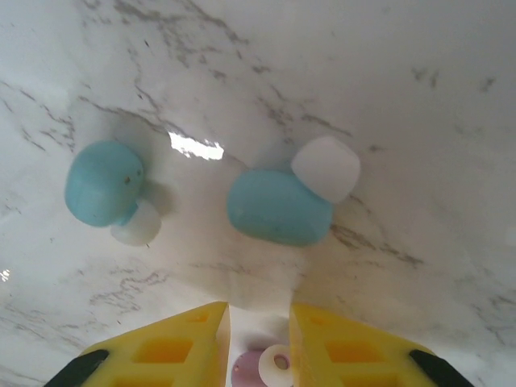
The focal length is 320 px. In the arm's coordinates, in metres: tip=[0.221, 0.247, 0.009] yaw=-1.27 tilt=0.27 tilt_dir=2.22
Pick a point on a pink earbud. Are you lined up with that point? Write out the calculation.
Pink earbud: at (262, 367)
Where the gripper would land: (261, 310)
Gap right in the image ≈ 0.003 m
Gap up in the image ≈ -0.018 m
Image right, in the arm's axes = (cos(yaw), sin(yaw)) = (cos(-1.27), sin(-1.27)) = (0.296, -0.955)
Image up, in the arm's axes = (-sin(yaw), cos(yaw)) = (0.955, 0.296)
Move = gap right · image right + gap up · image up = 0.003 · (0.296, -0.955) + (-0.018) · (0.955, 0.296) = (-0.016, -0.008) m
Target = tip + move = (0.221, 0.247) + (-0.016, -0.008) = (0.205, 0.239) m
Length of the move = √((-0.016)² + (-0.008)²) = 0.018 m
Lined up (within 0.02 m)? 0.018 < 0.02, so yes
